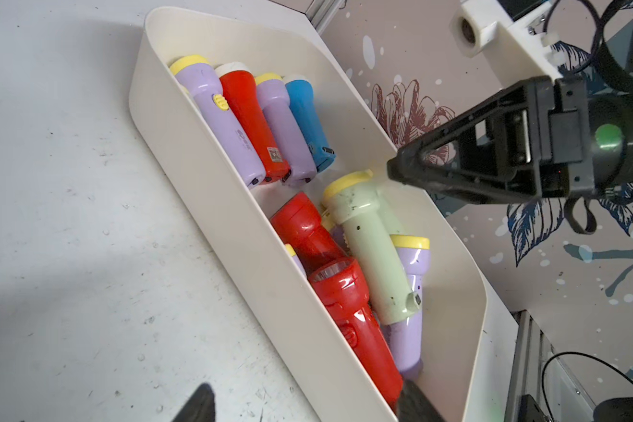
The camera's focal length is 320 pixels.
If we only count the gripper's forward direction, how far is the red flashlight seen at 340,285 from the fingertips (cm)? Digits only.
13
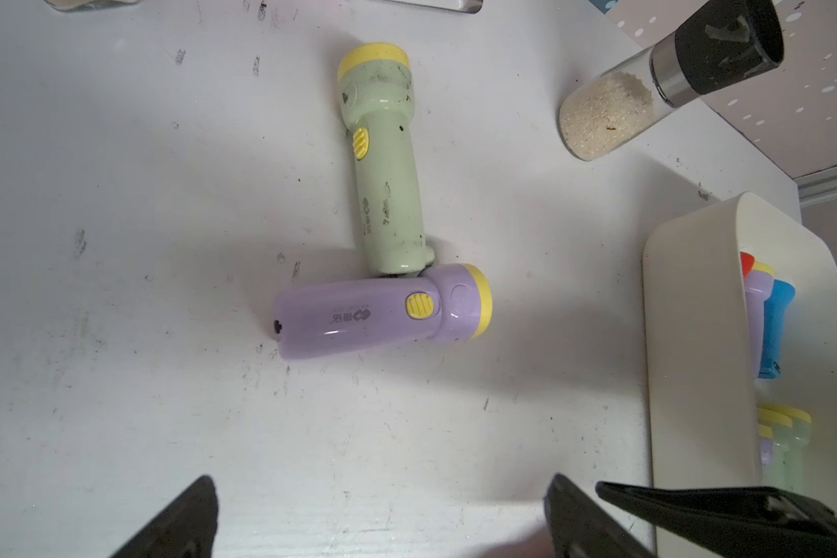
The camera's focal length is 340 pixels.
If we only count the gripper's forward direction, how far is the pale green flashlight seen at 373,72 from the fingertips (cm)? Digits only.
16
